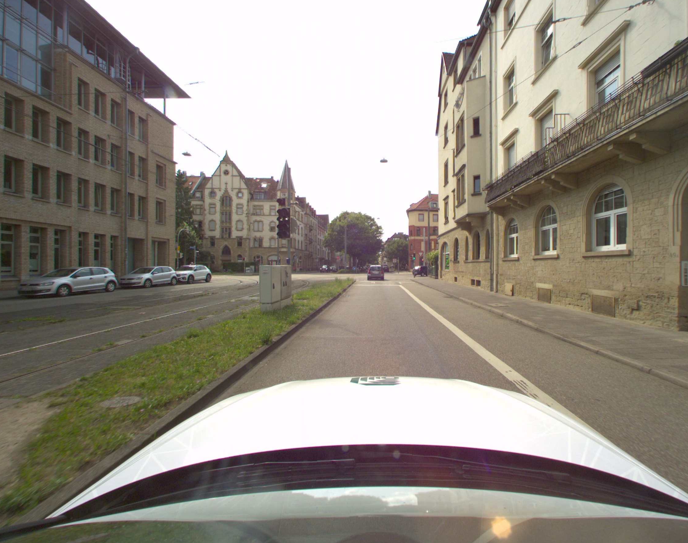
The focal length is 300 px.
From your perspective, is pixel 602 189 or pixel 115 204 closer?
pixel 602 189

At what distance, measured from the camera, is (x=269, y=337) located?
587 centimetres

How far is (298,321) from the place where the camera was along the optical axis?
308 inches

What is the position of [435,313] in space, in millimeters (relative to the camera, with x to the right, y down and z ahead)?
(3001, 1349, 9398)

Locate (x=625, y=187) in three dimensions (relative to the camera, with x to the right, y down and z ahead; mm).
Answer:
(7413, -2187, 7086)

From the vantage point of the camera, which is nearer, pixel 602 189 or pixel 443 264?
pixel 602 189

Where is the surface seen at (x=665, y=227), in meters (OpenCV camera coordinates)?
(7.27, -0.97, 6.04)

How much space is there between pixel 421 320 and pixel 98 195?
25.5 meters

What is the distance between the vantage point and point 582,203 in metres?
8.71

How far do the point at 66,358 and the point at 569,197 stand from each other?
1331 cm

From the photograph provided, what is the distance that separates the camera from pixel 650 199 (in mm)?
6394

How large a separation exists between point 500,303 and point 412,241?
190ft

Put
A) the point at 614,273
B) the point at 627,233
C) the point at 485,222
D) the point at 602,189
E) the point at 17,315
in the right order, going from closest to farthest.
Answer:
the point at 627,233, the point at 614,273, the point at 602,189, the point at 17,315, the point at 485,222

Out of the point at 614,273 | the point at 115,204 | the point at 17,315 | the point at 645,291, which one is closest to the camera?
the point at 645,291

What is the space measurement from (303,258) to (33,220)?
60.5 metres

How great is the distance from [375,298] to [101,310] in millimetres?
10013

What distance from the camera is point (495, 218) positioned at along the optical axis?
1528 centimetres

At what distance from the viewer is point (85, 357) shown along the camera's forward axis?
5320 millimetres

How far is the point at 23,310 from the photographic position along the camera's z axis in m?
10.5

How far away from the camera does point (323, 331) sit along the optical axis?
7.05m

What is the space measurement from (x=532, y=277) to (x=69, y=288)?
21547 millimetres

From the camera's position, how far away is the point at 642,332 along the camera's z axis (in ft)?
19.7

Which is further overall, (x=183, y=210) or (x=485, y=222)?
(x=183, y=210)
